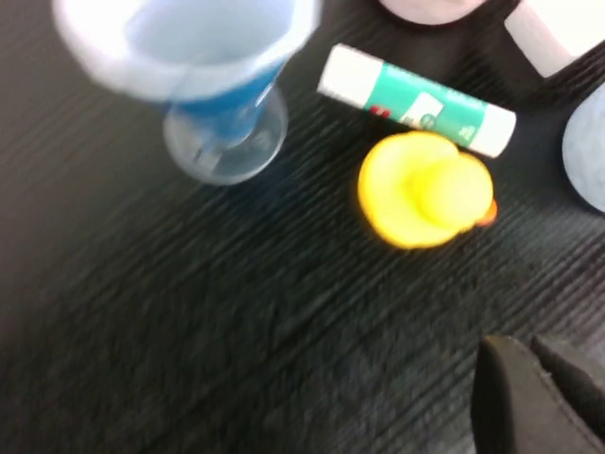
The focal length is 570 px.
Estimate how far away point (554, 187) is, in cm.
25.8
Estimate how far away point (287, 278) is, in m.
0.248
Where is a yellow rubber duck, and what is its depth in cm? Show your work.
Pixel: (425, 191)
Edge pixels: (364, 212), (481, 163)
Span in pixels = sqrt((481 - 364)^2 + (212 - 163)^2) = 127 px
True span ≈ 5.0 cm
Distance = focal length * true span / span in pixels = 570 * 5.0 / 127 = 22.4 cm
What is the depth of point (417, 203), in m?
0.224
